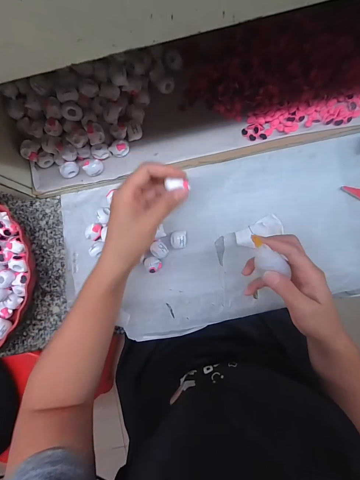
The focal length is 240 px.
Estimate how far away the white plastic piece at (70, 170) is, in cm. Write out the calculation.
Opposite edges: (59, 169), (79, 169)
Physical span ≈ 2.9 cm
Apparent span = 79 - 59 = 20 px
Distance = focal length · physical span / apparent span = 240 · 2.9 / 20 = 34.8 cm
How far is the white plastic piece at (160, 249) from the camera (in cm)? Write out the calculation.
Opposite edges: (152, 243), (165, 256)
Physical span ≈ 2.6 cm
Apparent span = √((165 - 152)² + (256 - 243)²) = 18 px
Distance = focal length · physical span / apparent span = 240 · 2.6 / 18 = 34.7 cm
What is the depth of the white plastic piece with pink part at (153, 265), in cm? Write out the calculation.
Opposite edges: (143, 264), (162, 264)
Physical span ≈ 2.5 cm
Apparent span = 162 - 143 = 19 px
Distance = focal length · physical span / apparent span = 240 · 2.5 / 19 = 31.6 cm
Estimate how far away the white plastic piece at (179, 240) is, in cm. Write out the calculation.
Opposite edges: (178, 231), (178, 249)
Physical span ≈ 2.5 cm
Apparent span = 249 - 231 = 18 px
Distance = focal length · physical span / apparent span = 240 · 2.5 / 18 = 33.3 cm
